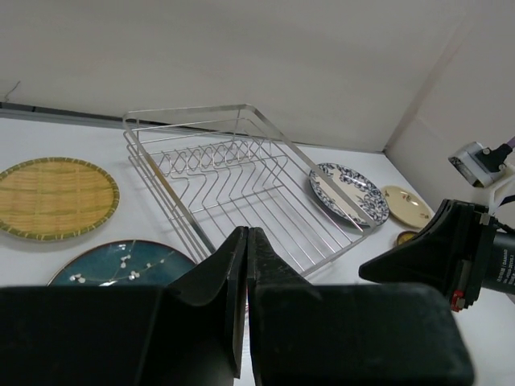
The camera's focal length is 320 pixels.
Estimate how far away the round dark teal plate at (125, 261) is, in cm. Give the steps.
True span ≈ 16.6 cm
Edge pixels: (68, 263), (192, 262)
Apparent span = √((192 - 68)² + (263 - 262)²) = 124 px
Depth = focal length · true span / apparent span = 320 · 16.6 / 124 = 42.8 cm
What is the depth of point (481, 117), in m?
0.816
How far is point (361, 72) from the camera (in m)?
0.844
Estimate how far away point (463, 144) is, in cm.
86.1
